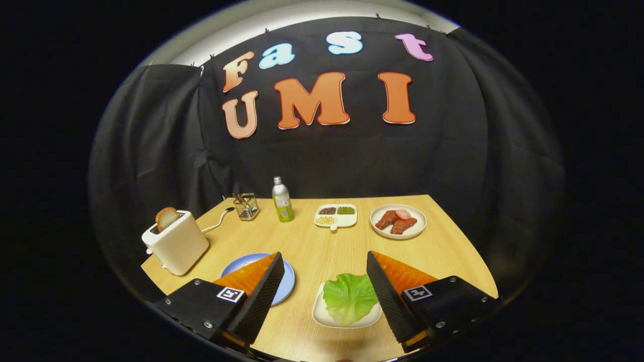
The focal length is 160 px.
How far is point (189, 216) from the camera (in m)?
0.392
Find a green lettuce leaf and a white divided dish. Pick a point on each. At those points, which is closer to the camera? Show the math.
Green lettuce leaf: at (348, 297), depth ≈ 27.8 cm
White divided dish: at (335, 215), depth ≈ 64.8 cm
Compare the depths: 27.8 < 64.8
Answer: green lettuce leaf
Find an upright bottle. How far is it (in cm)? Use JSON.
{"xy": [282, 200], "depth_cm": 61.1}
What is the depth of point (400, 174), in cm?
78.7
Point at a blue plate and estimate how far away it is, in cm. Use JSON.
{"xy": [288, 282], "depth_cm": 33.7}
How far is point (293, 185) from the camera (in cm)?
94.7
